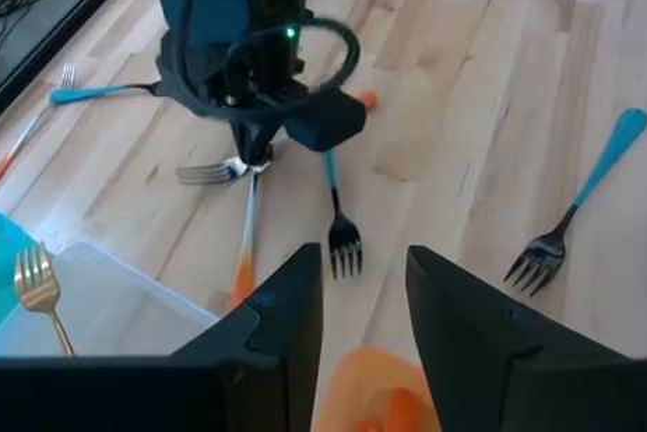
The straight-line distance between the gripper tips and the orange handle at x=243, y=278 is 11 inches.
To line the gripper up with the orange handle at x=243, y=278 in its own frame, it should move 3 inches to the left and 6 inches down.
